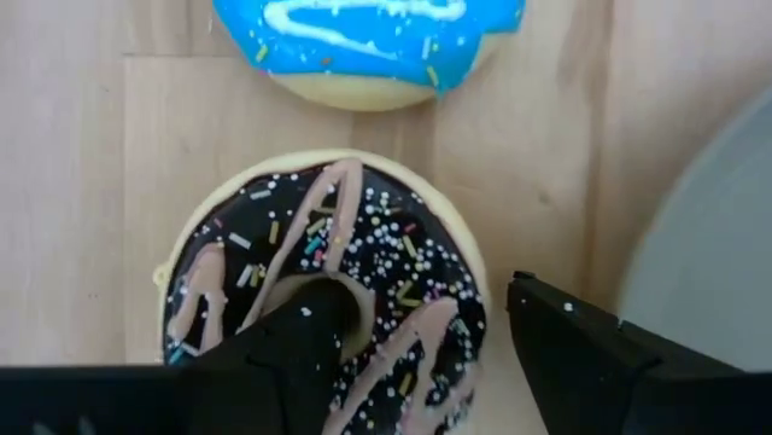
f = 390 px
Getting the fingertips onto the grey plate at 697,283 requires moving 7.3 cm right, 0.3 cm up and 0.4 cm back.
